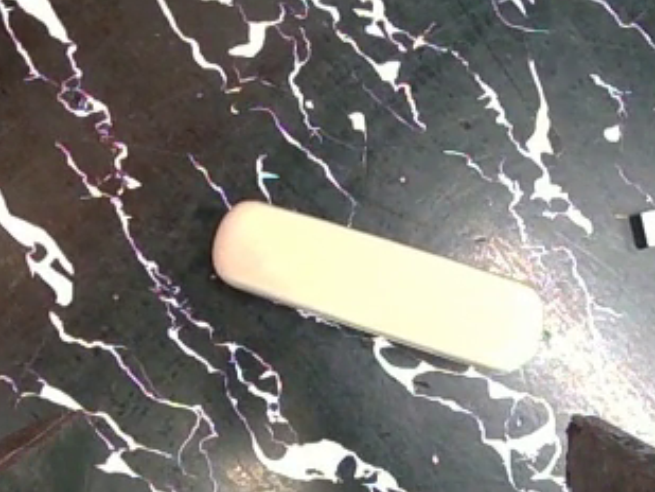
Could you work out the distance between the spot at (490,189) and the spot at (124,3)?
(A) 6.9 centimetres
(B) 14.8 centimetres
B
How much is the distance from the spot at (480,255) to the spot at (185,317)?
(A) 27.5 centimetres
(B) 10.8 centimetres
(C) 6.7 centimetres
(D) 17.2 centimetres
B
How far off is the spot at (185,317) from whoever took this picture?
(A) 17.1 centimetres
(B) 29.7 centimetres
B
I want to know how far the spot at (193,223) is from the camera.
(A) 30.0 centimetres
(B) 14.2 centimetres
A
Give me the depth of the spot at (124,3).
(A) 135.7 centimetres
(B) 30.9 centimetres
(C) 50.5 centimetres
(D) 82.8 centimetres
B
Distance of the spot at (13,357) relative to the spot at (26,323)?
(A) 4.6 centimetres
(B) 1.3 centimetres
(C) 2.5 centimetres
B
